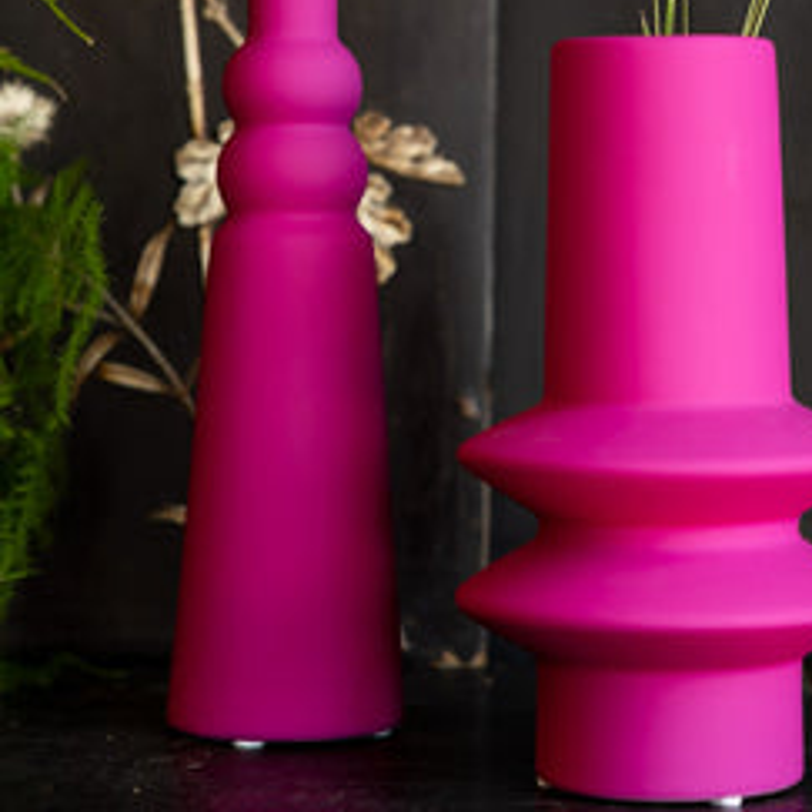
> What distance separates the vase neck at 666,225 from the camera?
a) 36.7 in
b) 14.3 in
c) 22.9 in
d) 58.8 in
a
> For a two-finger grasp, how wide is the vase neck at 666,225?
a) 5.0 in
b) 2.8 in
b
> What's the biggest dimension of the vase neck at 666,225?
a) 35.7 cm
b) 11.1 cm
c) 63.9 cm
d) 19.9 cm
b
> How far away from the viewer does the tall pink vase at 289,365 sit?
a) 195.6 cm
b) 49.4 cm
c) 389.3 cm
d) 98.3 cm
d
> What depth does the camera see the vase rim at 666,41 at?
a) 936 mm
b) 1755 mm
a
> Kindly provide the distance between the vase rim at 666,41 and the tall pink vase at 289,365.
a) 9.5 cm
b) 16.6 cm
b
